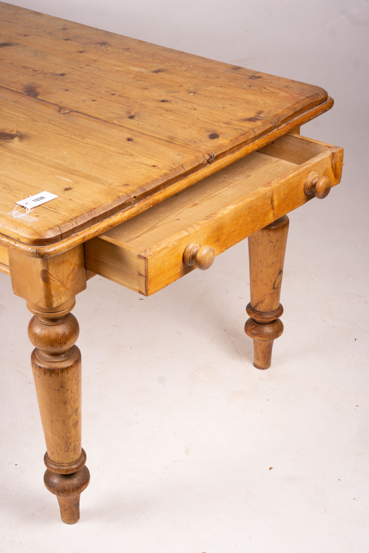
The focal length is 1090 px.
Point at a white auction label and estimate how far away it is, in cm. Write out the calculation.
Pixel: (36, 199)
Edge pixels: (15, 203), (57, 196)
Span in pixels = √((57 - 15)² + (203 - 196)²) = 43 px
Real span ≈ 8.8 cm
Depth = focal length × real span / span in pixels = 1090 × 8.8 / 43 = 223.1 cm
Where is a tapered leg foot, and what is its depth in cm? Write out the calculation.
Pixel: (60, 405)
Edge pixels: (52, 310), (70, 522)
Span in pixels = √((70 - 52)² + (522 - 310)²) = 213 px
Real span ≈ 47.6 cm
Depth = focal length × real span / span in pixels = 1090 × 47.6 / 213 = 243.6 cm
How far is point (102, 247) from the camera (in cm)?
226.1
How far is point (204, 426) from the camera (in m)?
2.931
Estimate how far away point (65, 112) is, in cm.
266.8
